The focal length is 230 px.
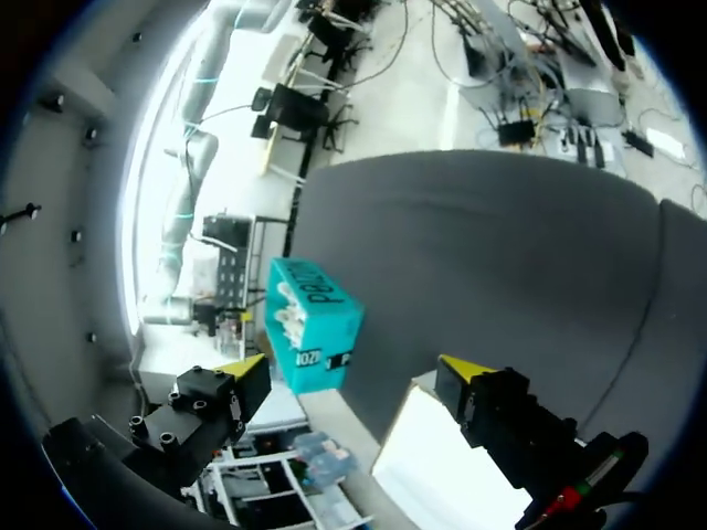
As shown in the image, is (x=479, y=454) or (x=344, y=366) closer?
(x=479, y=454)

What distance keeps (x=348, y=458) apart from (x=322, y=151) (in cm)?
360.0

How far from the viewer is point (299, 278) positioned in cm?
68.6

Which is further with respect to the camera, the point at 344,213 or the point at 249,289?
the point at 249,289

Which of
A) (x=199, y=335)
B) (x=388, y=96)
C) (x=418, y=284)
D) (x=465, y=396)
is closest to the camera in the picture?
(x=465, y=396)

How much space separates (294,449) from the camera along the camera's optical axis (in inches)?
80.02

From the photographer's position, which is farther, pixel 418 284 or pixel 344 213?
pixel 344 213

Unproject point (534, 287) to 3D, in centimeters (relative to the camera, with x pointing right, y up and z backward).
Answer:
(25.2, -2.2, -25.9)

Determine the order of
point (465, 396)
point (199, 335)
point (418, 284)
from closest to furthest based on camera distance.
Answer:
point (465, 396), point (418, 284), point (199, 335)

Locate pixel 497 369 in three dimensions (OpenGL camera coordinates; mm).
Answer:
(221, -152, -291)

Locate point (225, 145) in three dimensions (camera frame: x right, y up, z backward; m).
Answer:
(-1.713, 1.678, -2.413)

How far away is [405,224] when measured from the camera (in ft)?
1.59

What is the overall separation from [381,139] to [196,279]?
2.70 meters

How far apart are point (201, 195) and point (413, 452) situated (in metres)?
3.31

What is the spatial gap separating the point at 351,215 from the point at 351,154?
1794 mm

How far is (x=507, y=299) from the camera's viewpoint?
11.58 inches

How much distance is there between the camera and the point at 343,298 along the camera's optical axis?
2.086 feet

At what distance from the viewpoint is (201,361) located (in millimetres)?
2861

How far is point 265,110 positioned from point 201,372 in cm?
242.2

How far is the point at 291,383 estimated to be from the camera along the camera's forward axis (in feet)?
2.03

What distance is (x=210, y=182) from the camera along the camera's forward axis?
248.0cm

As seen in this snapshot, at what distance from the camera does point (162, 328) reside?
270.4 centimetres

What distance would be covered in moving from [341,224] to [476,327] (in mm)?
505
